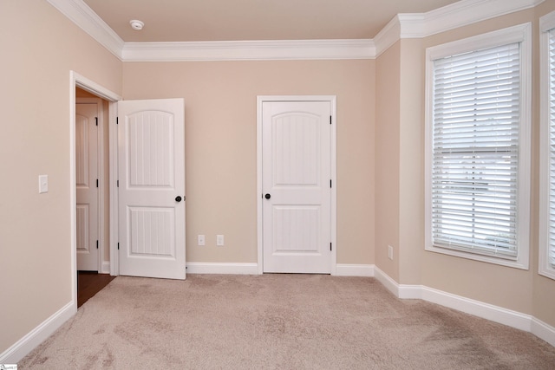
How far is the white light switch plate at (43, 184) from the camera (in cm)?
206.2
